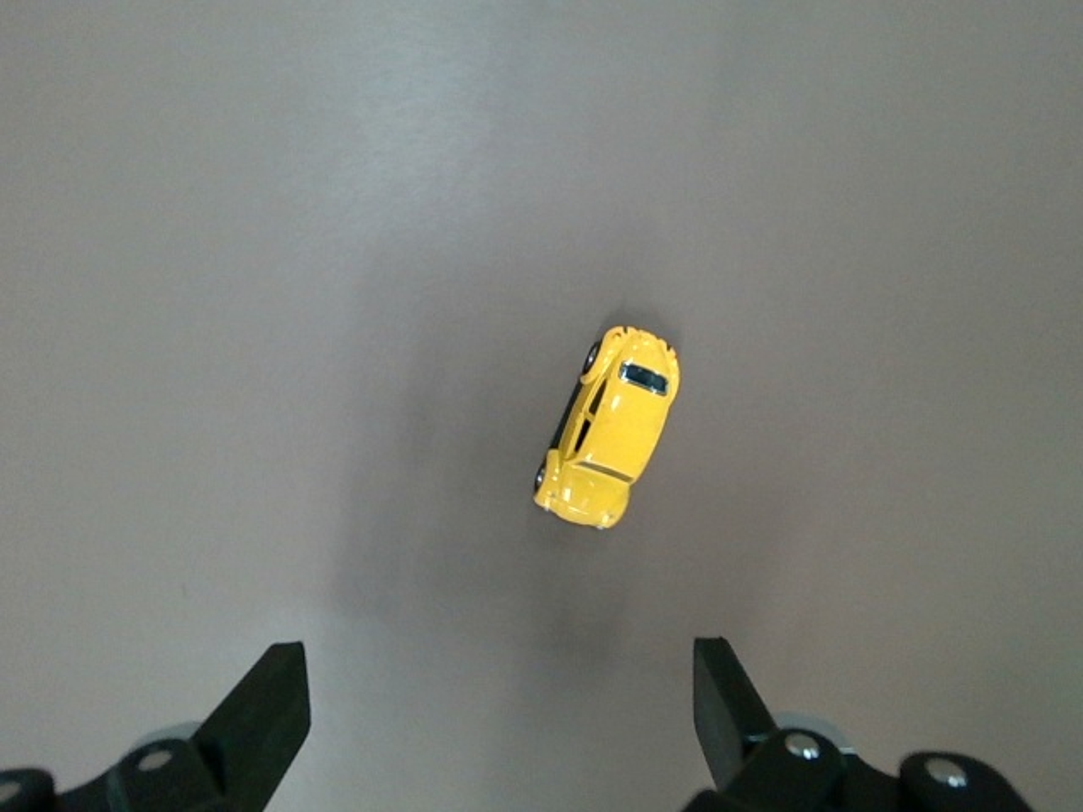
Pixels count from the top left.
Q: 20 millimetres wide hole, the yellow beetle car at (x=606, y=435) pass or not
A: no
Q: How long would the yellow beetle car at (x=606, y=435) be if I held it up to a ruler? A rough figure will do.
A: 107 millimetres.
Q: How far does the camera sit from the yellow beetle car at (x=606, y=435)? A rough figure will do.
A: Maybe 327 millimetres.
